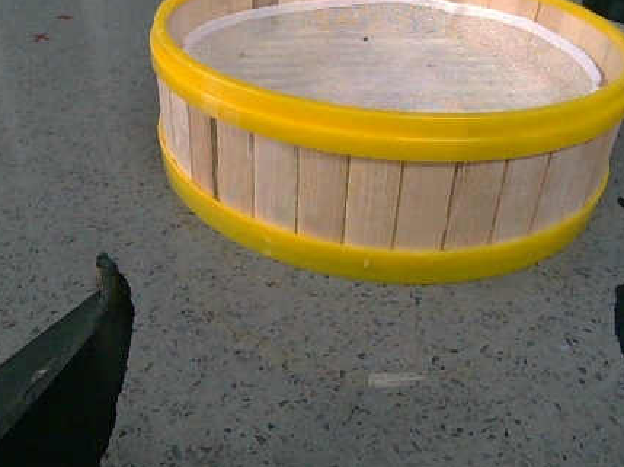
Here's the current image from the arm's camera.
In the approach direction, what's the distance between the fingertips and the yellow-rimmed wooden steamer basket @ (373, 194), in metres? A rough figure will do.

0.09 m

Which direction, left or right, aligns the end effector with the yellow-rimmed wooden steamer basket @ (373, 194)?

Right

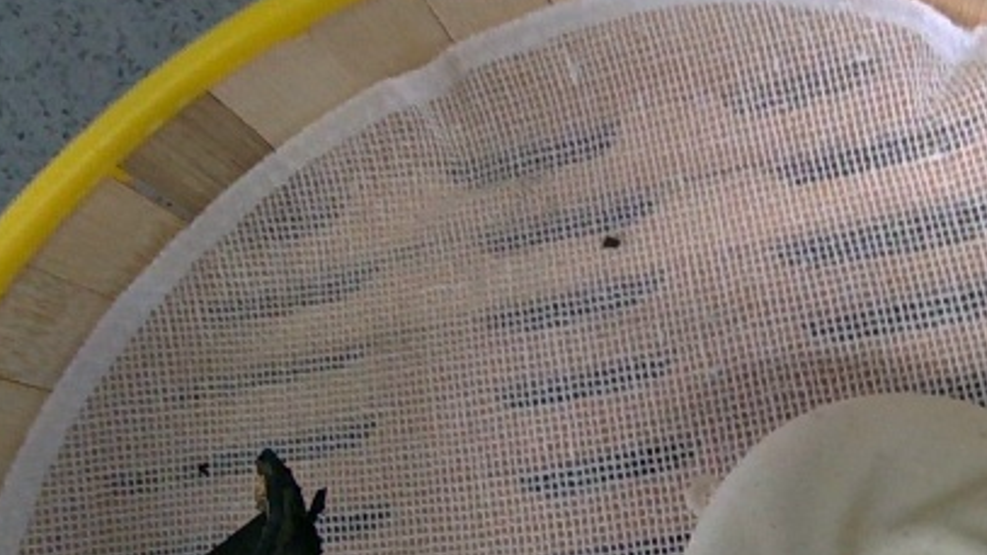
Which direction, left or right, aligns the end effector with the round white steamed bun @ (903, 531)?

Right

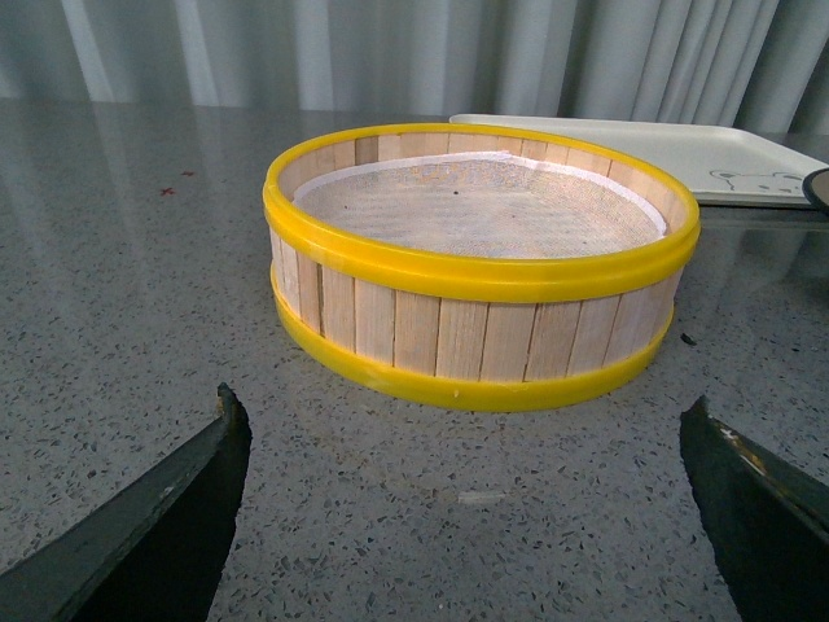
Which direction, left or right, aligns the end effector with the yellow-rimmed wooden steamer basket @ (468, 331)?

Right

